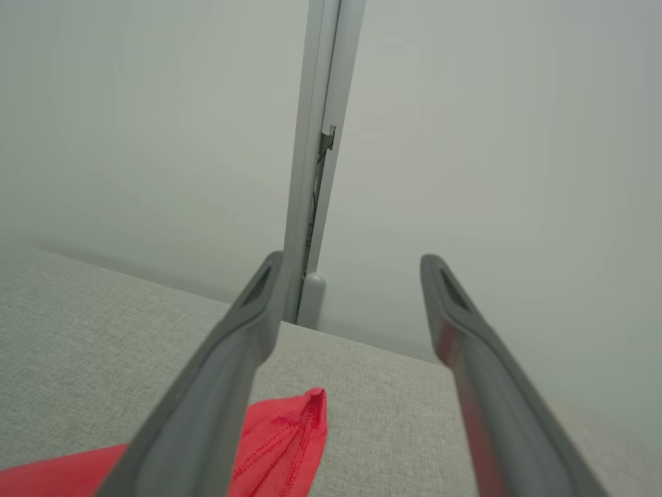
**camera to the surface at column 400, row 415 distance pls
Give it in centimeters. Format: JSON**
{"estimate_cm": 27.7}

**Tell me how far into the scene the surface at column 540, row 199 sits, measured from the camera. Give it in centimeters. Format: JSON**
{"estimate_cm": 43.6}

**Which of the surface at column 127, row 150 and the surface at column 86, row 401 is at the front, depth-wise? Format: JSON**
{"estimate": "surface at column 86, row 401"}

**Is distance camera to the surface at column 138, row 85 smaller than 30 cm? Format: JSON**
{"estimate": false}

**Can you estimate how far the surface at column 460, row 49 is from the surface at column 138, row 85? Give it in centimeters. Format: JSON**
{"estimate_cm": 45.4}

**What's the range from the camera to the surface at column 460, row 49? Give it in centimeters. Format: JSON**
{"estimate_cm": 38.4}

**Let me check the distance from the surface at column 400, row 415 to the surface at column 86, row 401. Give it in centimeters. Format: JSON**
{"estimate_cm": 23.2}

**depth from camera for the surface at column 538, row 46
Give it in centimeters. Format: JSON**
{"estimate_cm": 36.0}

